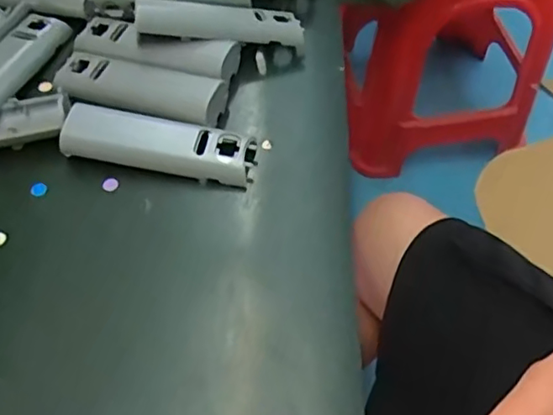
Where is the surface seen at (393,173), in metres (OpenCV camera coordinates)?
(0.266, -0.077, 1.344)

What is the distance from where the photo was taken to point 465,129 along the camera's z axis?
1246 millimetres

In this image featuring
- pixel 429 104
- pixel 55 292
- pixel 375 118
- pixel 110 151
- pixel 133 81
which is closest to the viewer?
pixel 55 292

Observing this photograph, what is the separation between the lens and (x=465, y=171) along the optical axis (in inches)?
51.71

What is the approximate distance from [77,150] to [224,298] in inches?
4.53

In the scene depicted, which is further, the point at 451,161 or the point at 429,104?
the point at 429,104

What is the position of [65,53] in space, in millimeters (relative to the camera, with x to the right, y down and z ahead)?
(-136, -99, 381)

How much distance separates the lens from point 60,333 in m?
0.28

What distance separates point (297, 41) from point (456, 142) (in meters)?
0.97

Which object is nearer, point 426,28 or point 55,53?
point 55,53

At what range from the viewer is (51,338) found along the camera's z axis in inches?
11.10

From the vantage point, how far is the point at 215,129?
1.088ft

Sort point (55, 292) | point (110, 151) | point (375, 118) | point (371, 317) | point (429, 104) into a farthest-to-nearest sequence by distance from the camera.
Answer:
point (429, 104)
point (375, 118)
point (371, 317)
point (110, 151)
point (55, 292)

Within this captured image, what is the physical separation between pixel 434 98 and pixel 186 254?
1525mm

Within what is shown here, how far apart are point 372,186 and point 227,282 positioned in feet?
3.59

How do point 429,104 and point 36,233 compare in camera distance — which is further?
point 429,104

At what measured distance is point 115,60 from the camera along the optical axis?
36.5cm

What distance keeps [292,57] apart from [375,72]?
2.800ft

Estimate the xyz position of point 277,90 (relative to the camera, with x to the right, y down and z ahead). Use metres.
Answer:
(0.001, -0.072, 0.365)

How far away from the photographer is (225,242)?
31.9 centimetres

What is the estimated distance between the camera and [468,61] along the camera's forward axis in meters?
1.58

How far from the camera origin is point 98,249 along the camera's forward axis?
30.9cm

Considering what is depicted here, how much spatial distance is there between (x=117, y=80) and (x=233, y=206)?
11.0 cm
